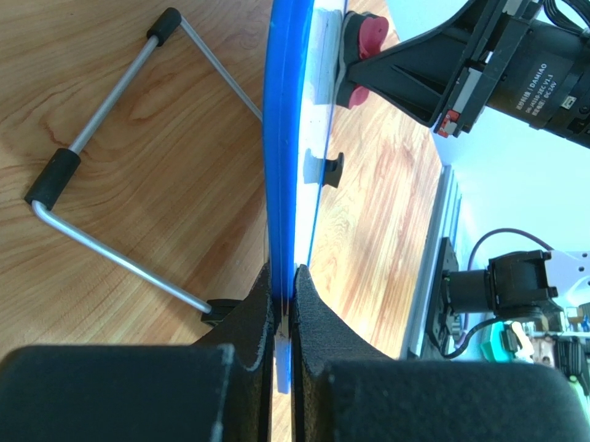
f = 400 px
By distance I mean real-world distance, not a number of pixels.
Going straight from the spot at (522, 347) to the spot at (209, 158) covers 875 mm.
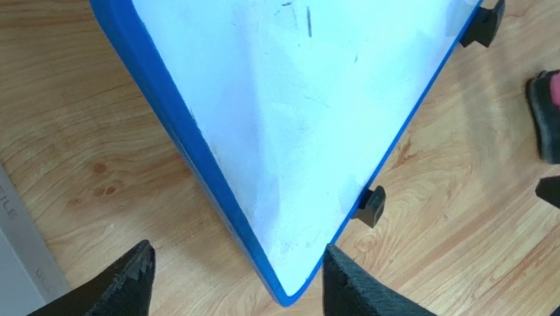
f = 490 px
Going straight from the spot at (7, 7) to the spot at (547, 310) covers 456 mm.
